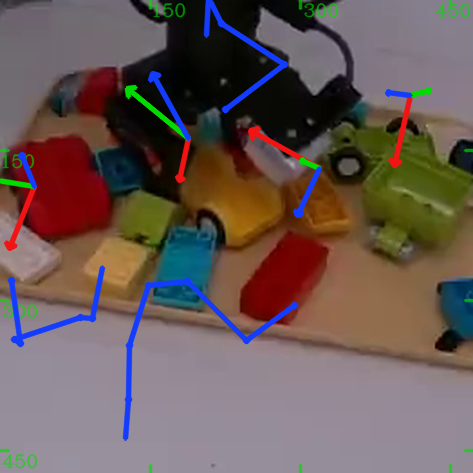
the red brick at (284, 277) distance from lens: 446 mm
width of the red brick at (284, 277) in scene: 35 mm
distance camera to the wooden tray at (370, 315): 457 mm
